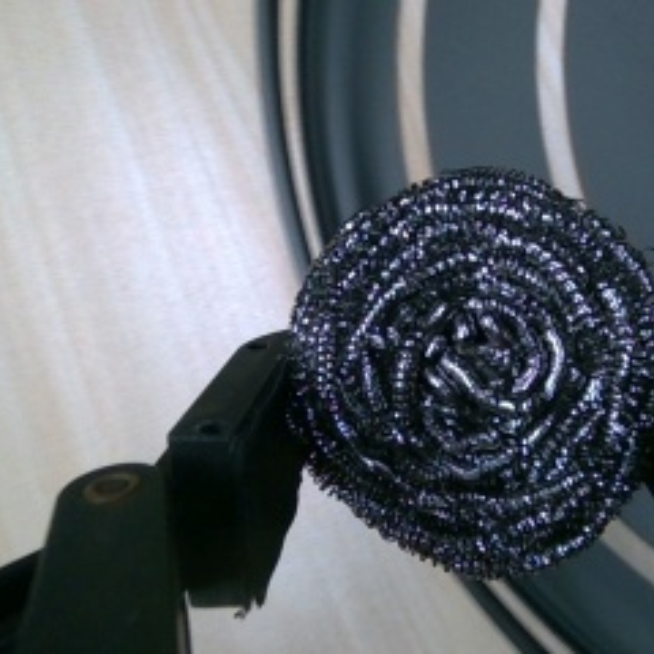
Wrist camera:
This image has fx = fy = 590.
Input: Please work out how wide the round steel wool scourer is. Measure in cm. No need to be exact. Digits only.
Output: 5
